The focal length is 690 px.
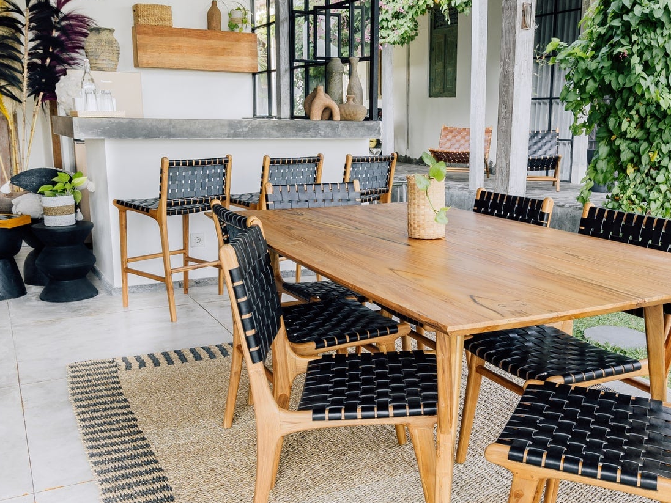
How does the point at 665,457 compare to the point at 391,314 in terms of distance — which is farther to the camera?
the point at 391,314

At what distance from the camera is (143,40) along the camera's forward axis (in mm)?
6745

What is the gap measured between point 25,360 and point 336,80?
107 inches

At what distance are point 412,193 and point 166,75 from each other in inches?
210

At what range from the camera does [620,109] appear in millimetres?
3771

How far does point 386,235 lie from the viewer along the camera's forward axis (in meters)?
2.36

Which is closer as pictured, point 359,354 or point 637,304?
point 637,304

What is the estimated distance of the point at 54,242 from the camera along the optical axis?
13.9 feet

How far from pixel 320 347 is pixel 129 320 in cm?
209

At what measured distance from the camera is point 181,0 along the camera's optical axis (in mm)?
7120

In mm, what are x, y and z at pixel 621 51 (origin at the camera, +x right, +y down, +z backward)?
(1549, -1086, -3623)

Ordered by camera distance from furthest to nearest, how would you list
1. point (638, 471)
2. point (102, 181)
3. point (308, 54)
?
point (308, 54) → point (102, 181) → point (638, 471)

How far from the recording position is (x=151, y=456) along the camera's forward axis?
236 cm

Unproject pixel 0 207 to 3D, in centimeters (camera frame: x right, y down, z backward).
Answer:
(-198, -26, -436)

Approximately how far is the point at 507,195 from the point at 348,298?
817 millimetres

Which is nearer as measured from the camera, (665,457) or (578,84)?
(665,457)

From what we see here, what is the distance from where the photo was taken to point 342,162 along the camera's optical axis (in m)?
4.94

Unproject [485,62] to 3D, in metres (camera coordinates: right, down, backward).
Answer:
(1.39, -1.73, -6.25)

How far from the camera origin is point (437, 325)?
1.36 m

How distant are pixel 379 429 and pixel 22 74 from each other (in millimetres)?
4706

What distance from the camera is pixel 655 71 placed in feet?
11.7

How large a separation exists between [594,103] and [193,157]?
2.48 metres

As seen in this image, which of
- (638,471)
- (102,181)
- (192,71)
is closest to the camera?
(638,471)
